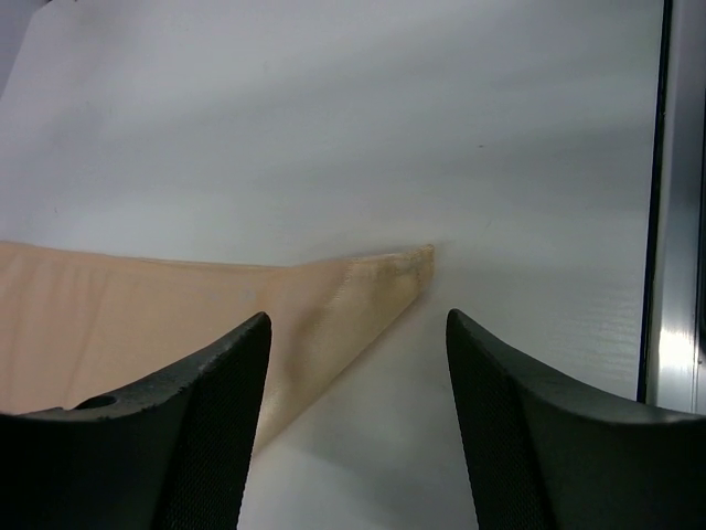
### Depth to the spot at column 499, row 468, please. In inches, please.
About 3.7 in.

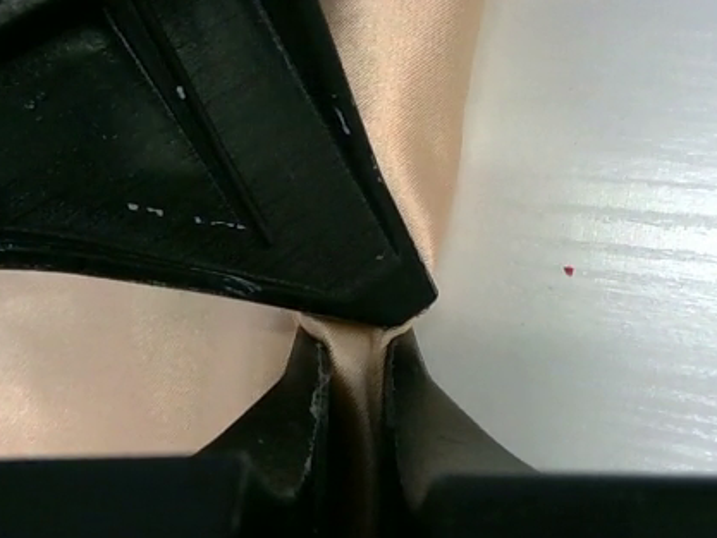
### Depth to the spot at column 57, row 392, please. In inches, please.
About 7.1 in.

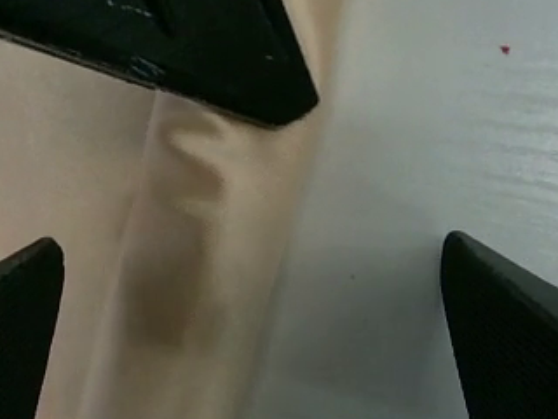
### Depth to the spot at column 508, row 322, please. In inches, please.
About 4.5 in.

